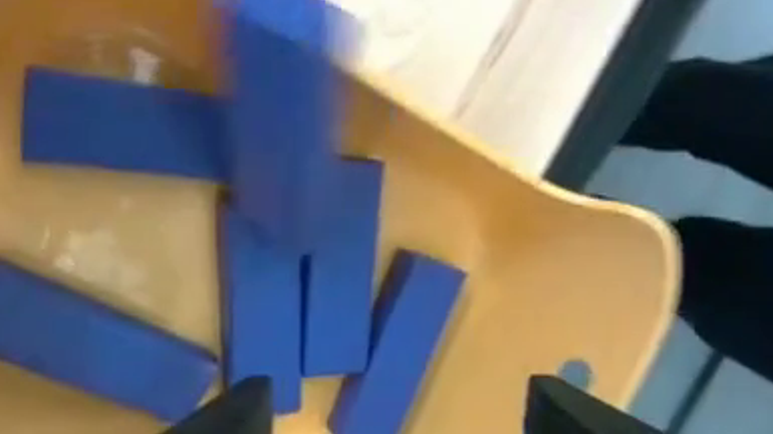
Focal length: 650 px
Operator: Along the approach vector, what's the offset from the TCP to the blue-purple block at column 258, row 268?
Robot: 0.103 meters more.
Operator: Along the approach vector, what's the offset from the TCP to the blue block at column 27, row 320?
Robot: 0.074 meters more.
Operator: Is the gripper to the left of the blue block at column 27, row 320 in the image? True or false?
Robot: false
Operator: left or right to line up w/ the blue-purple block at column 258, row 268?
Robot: Hmm, left.
